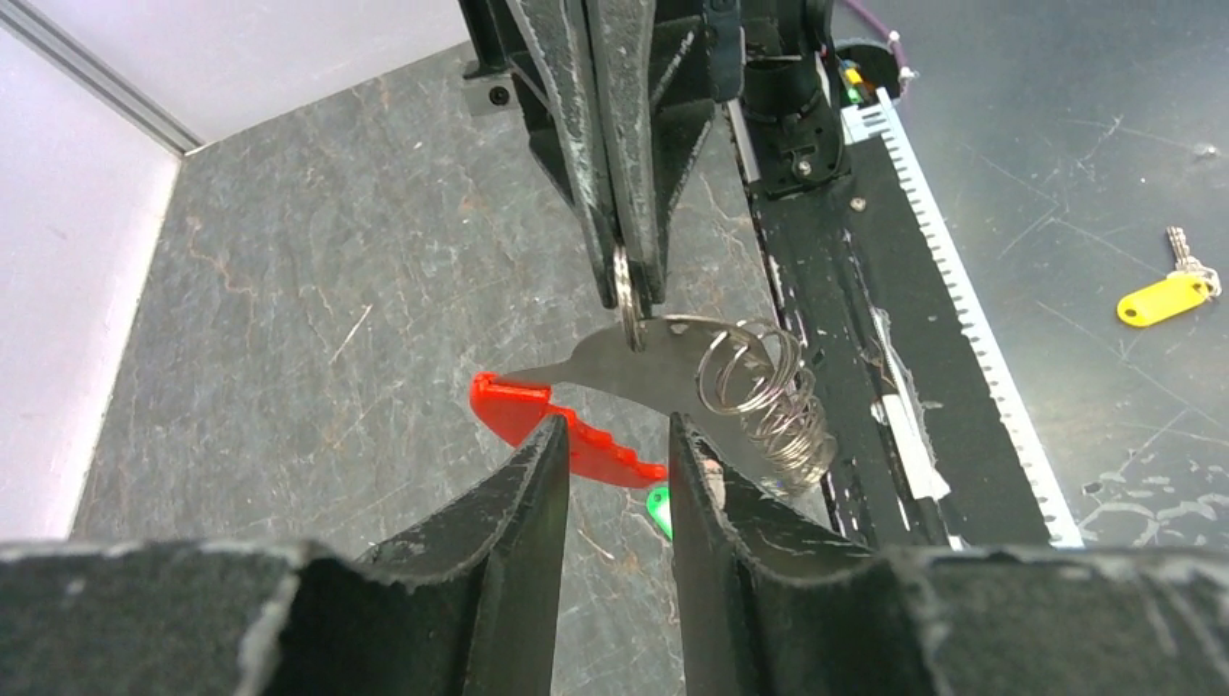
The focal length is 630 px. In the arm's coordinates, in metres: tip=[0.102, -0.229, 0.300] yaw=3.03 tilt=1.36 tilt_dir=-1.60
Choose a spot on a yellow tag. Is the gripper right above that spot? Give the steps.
Yellow tag: pixel (1180, 293)
Spot straight below the gripper: (774, 573)
Error right in the image ≈ 0.265 m
Error up in the image ≈ 0.150 m
Image right, in the arm's axes = (cos(yaw), sin(yaw)) = (cos(3.03), sin(3.03)) = (-0.994, 0.111)
Image up, in the arm's axes = (-sin(yaw), cos(yaw)) = (-0.111, -0.994)
Move = error right * image right + error up * image up = 0.265 * (-0.994, 0.111) + 0.150 * (-0.111, -0.994) = (-0.280, -0.120) m
New position = tip + move = (0.102, -0.229) + (-0.280, -0.120) = (-0.178, -0.349) m
Length of the move = sqrt((-0.280)^2 + (-0.120)^2) = 0.305 m
Lined up (within 0.02 m)? 0.305 >= 0.02, so no
